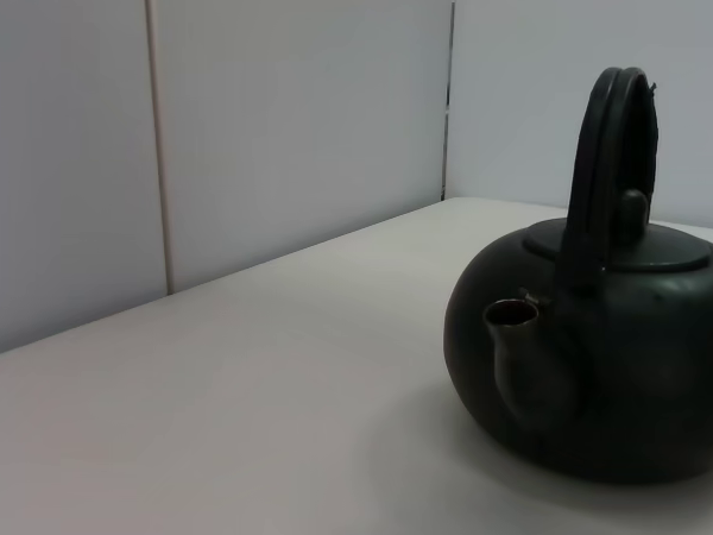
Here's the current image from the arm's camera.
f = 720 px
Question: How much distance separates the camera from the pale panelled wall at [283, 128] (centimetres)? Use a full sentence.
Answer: The pale panelled wall at [283, 128] is at a depth of 56.4 centimetres.

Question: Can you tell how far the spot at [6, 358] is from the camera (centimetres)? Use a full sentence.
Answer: The spot at [6, 358] is at a depth of 39.4 centimetres.

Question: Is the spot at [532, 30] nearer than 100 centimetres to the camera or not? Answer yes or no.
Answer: yes

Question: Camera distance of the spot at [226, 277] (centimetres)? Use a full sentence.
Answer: In camera coordinates, the spot at [226, 277] has a depth of 53.2 centimetres.

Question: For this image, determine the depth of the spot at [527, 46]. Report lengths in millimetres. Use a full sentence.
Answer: From the lens, the spot at [527, 46] is about 730 millimetres away.

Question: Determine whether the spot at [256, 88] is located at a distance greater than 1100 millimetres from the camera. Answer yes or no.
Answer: no

